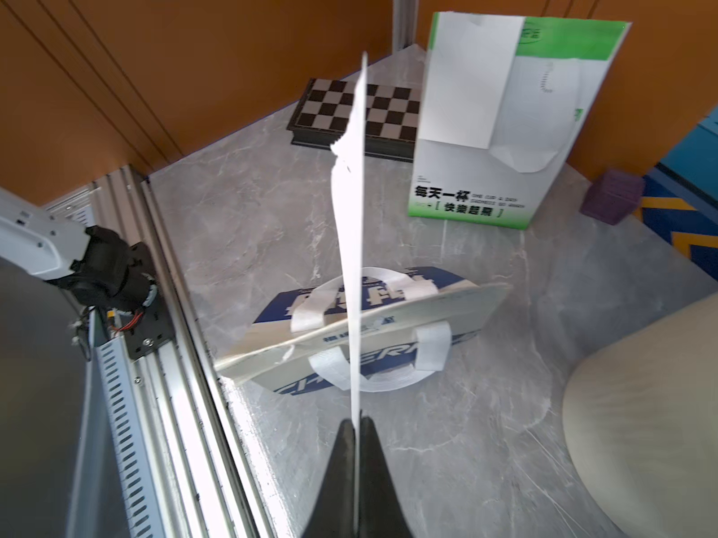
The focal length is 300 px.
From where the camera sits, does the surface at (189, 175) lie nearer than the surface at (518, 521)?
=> No.
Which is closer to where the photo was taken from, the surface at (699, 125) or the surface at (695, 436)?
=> The surface at (695, 436).
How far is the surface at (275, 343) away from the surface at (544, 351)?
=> 403 millimeters.
